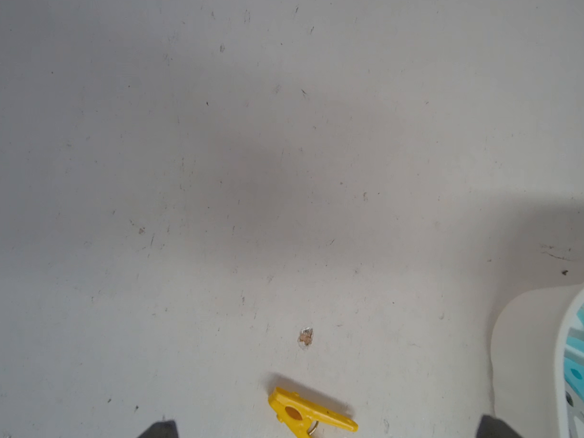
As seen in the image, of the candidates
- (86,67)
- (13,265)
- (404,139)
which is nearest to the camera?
(13,265)

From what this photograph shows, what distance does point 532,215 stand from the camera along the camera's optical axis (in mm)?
246

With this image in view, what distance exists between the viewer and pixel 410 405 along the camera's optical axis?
206 millimetres

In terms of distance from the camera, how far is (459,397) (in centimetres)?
21.3

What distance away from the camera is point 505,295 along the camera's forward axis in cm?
23.0

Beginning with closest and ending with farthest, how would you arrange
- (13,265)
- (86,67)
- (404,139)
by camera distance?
(13,265) < (86,67) < (404,139)

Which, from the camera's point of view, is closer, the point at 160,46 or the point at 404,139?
the point at 160,46

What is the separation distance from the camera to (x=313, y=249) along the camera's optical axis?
8.24 inches

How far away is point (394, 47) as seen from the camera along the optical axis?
245mm

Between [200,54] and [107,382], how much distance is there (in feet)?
0.641

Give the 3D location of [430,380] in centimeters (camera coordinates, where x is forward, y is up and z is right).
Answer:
(21.1, -10.2, 9.4)

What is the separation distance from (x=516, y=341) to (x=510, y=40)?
22.6 cm

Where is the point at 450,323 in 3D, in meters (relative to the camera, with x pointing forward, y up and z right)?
(0.219, -0.069, 0.111)

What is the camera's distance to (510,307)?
21.6 cm

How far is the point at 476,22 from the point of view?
264mm

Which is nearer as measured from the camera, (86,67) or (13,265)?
(13,265)

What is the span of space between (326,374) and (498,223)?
0.542 feet

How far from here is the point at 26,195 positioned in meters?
0.183

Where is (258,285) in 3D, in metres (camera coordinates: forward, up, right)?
(0.199, -0.040, -0.021)

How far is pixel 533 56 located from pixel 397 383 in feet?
0.895

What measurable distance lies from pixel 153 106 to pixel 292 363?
174 millimetres

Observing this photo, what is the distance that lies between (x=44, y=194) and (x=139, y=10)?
4.84 inches
